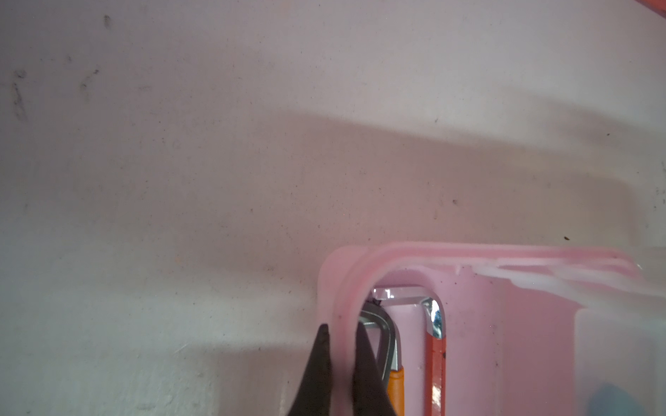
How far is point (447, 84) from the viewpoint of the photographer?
17.0cm

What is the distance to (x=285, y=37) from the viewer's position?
0.141 meters

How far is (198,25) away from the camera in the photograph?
12.9cm

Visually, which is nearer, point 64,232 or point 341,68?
point 64,232

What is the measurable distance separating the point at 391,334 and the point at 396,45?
175mm

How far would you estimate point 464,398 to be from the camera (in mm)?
162

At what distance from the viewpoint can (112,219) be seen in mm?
117

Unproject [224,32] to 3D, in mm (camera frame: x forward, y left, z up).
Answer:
(132, 60, 92)

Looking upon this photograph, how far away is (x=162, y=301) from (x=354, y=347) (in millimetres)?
103

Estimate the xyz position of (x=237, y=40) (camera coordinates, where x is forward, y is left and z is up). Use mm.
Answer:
(134, 54, 89)

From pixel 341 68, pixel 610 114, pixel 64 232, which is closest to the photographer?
pixel 64 232

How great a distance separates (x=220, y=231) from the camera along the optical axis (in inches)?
5.09

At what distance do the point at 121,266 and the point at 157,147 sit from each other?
0.188 ft

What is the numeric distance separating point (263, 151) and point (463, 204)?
0.142m

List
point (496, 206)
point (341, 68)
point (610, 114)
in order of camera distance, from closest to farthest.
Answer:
point (341, 68) < point (496, 206) < point (610, 114)

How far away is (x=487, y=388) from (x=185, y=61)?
27.1 centimetres

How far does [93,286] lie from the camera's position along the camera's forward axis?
0.115m

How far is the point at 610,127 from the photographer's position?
8.57 inches

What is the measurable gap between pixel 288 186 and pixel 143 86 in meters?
0.086

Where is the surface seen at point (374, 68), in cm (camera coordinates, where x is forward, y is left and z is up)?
(15.5, -2.8, 8.6)

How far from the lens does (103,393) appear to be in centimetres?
11.5

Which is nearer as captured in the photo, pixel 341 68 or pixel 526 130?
pixel 341 68

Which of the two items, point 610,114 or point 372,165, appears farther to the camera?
point 610,114
